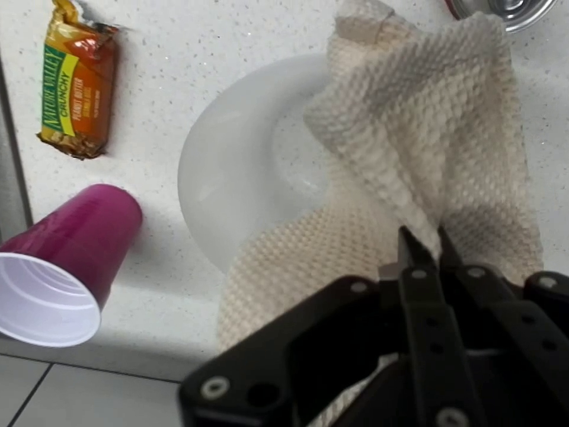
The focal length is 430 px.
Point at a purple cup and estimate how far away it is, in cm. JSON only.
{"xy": [36, 285], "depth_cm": 34.6}
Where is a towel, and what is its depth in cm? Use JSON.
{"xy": [413, 116], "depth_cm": 15.7}
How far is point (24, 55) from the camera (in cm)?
32.5
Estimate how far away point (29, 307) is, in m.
0.342
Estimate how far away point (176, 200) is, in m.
0.396
